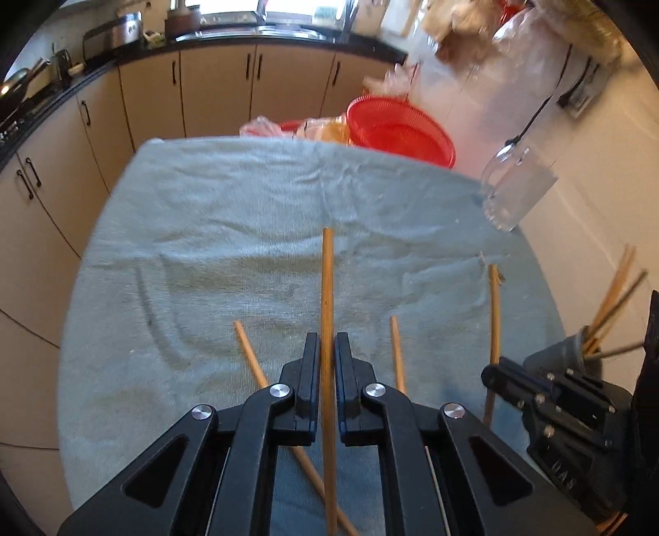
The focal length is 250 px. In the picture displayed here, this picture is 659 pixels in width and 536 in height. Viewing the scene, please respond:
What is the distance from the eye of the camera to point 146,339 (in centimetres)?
17.0

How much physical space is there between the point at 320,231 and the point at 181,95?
1.25 m

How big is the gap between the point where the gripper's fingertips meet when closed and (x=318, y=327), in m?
0.09

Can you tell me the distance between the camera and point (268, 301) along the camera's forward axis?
217mm

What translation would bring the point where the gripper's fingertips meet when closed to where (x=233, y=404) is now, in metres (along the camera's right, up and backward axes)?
(-0.072, -0.064, -0.036)

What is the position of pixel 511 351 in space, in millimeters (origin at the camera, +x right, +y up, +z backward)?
(236, -98, -251)

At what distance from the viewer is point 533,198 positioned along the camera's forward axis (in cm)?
31.5

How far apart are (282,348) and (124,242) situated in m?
0.20

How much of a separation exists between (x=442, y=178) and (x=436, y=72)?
72.4 centimetres

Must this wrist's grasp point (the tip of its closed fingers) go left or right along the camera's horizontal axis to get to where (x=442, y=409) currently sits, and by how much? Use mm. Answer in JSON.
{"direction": "right", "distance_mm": 37}

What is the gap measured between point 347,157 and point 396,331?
26.8 centimetres

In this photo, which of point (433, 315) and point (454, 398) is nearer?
point (454, 398)

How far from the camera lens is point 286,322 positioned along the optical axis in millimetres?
212

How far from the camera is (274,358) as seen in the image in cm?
19.3

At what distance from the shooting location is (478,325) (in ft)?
0.85

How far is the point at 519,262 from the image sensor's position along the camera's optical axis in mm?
349

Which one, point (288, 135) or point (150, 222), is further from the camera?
point (288, 135)

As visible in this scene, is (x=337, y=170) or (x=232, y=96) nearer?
(x=337, y=170)

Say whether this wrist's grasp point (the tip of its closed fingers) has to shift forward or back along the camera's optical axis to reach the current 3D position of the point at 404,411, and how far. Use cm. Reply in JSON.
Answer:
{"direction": "back", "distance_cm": 6.2}

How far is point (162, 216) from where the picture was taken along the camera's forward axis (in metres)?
0.23

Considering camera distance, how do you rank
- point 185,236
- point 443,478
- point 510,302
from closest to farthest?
point 443,478 → point 185,236 → point 510,302

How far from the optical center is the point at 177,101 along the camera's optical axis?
87.7 centimetres

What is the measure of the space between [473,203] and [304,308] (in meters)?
0.37

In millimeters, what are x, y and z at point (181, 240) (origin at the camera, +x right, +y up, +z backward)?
(-149, 36, -225)

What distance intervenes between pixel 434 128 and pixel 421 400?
0.79 meters

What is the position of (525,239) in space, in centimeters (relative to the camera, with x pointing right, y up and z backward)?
(40.2, 7.2, -39.5)

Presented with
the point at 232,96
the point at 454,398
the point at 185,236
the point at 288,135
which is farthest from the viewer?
the point at 232,96
